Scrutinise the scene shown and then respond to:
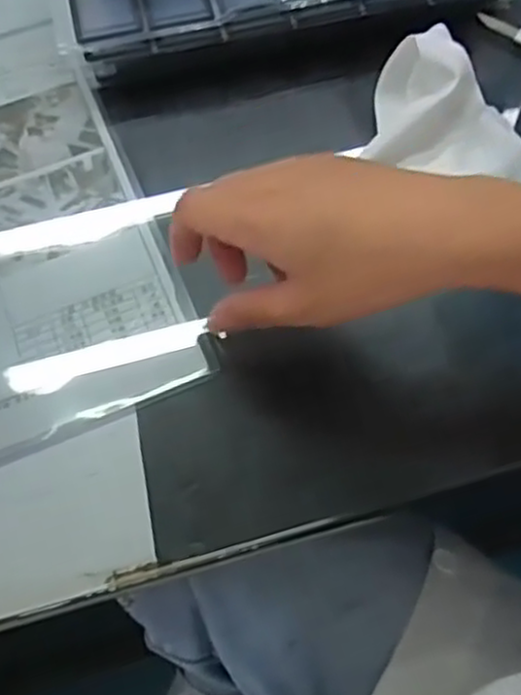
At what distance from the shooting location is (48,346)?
419 mm

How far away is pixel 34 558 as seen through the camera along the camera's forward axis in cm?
36.9

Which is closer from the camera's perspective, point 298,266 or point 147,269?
point 298,266

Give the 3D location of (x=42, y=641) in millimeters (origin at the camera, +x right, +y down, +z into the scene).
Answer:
(-354, 477, 1192)

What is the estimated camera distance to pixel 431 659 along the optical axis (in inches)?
17.29

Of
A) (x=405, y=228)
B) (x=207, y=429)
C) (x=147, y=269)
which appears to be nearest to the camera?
(x=405, y=228)

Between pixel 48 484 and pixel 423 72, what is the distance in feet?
1.08

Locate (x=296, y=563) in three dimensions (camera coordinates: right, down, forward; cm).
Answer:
(2.3, 13.3, 45.1)

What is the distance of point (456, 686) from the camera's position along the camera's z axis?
0.44 m

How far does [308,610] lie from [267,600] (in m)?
0.03

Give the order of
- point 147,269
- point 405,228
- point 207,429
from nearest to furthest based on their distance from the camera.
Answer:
1. point 405,228
2. point 207,429
3. point 147,269

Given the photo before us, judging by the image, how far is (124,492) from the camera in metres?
0.38

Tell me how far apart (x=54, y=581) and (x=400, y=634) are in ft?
0.70

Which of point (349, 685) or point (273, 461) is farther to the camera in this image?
point (349, 685)

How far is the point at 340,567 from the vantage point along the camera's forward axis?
452 millimetres

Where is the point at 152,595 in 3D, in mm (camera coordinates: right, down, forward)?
(-68, 157, 463)

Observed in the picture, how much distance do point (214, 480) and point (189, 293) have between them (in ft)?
0.37

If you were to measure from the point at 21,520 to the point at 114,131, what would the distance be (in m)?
0.26

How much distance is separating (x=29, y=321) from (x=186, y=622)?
0.21m

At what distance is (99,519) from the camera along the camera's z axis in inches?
14.87

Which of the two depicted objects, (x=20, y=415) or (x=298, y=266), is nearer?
(x=298, y=266)

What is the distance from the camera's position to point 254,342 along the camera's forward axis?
40.7cm

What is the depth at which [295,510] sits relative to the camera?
15.36 inches
